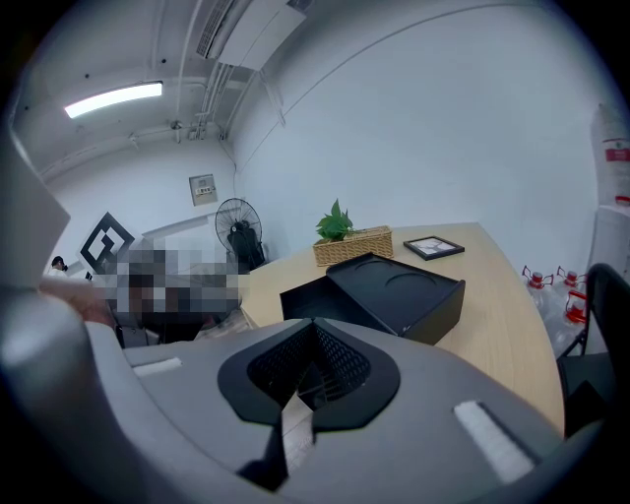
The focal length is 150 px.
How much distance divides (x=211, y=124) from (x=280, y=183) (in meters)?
2.004

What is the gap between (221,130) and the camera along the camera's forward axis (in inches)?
84.44

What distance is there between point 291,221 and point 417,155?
1424 mm

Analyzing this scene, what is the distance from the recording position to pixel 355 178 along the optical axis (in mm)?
1043

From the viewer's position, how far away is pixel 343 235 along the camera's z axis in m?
0.605

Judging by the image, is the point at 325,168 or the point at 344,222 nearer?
the point at 344,222

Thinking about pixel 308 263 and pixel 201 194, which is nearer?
pixel 308 263

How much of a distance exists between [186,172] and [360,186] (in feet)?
9.794

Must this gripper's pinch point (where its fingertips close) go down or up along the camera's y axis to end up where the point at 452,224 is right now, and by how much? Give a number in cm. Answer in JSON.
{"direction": "up", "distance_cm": 18.2}

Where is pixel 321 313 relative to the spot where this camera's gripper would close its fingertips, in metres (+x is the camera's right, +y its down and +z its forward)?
(0.019, 0.091, 0.204)

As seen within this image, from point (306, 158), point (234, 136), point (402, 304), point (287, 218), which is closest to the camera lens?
point (402, 304)

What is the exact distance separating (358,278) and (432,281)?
135mm

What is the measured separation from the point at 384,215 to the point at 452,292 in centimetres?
93.3

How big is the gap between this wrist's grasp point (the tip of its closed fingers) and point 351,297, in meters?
0.146

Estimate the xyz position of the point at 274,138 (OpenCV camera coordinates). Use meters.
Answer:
(-0.498, -1.302, 1.510)

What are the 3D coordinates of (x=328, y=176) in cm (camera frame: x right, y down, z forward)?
(10.5, -60.8, 120.6)

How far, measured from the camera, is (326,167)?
1187 mm

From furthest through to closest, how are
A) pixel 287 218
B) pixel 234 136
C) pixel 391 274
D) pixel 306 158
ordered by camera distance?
pixel 234 136 > pixel 287 218 > pixel 306 158 > pixel 391 274

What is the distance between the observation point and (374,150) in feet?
2.845

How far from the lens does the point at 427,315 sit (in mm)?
140

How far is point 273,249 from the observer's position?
2398 mm

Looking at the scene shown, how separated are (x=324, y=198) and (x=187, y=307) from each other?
1322 millimetres

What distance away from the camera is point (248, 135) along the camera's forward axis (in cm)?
188.4

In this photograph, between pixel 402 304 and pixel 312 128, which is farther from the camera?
pixel 312 128

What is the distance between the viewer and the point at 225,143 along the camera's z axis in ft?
7.948

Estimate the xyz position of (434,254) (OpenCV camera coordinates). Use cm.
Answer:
(38.1, 2.2, 40.5)

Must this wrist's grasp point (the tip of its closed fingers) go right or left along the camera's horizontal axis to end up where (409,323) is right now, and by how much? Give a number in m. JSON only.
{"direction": "right", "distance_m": 0.112}
